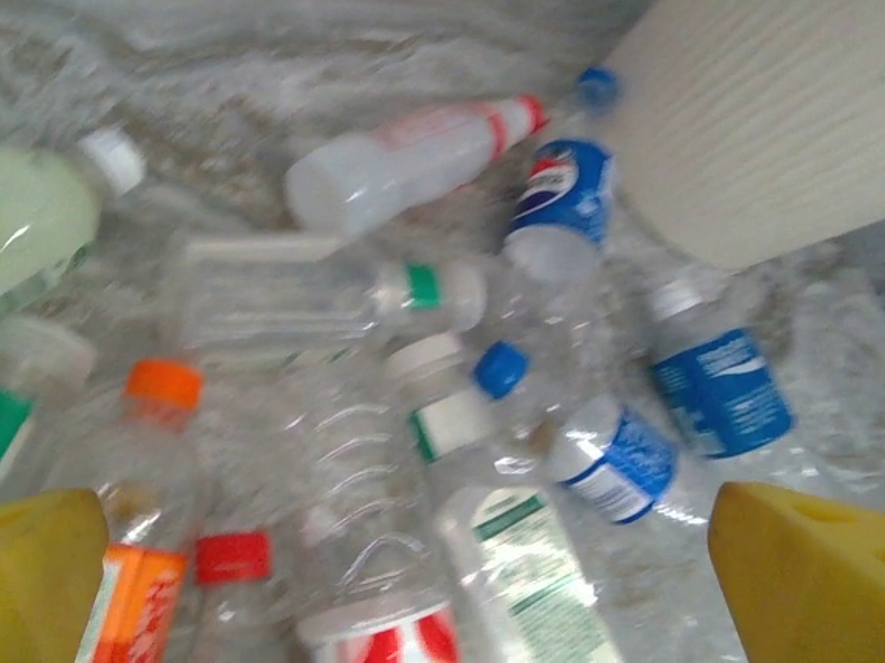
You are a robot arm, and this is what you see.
Q1. If this photo were flipped vertically, top to bottom, would the Pepsi bottle at x=562, y=197 be on the left or right side of the orange-capped bottle at x=149, y=446?
[a] left [b] right
A1. b

Q2. Which way in the image would the Pepsi bottle at x=562, y=197 need to slide to cover the orange-capped bottle at x=149, y=446, left or right?
[a] right [b] left
A2. b

Q3. Calling sorted(objects, key=lambda o: o.y) on pixel coordinates with y pointing down, which is first, the orange-capped bottle at x=149, y=446 or the Pepsi bottle at x=562, y=197?
[a] the Pepsi bottle [b] the orange-capped bottle
A3. a

